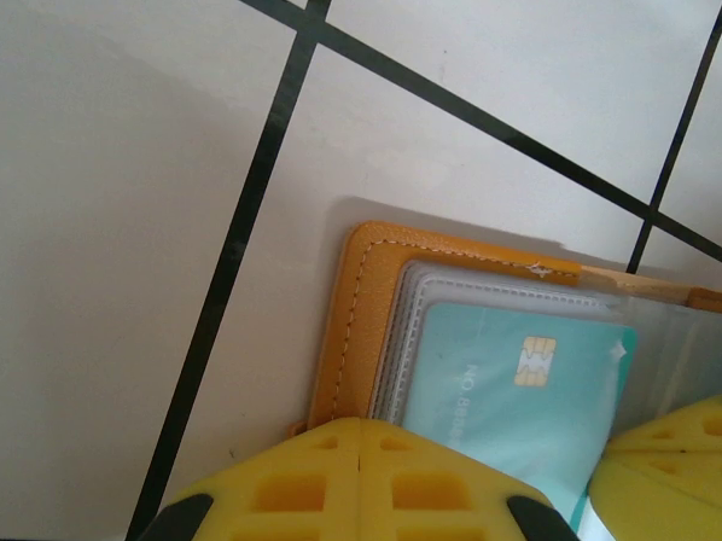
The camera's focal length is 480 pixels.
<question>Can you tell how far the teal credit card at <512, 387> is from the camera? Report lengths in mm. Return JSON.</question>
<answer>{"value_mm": 103}</answer>
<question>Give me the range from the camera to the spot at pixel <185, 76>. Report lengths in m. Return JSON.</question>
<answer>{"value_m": 0.076}</answer>
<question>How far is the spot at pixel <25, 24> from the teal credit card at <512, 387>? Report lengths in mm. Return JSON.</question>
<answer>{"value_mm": 107}</answer>
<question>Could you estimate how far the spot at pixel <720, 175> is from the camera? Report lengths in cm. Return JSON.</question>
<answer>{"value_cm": 13.5}</answer>
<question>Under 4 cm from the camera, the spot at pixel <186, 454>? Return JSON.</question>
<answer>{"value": false}</answer>
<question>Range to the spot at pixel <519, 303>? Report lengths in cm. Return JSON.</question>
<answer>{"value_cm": 10.2}</answer>
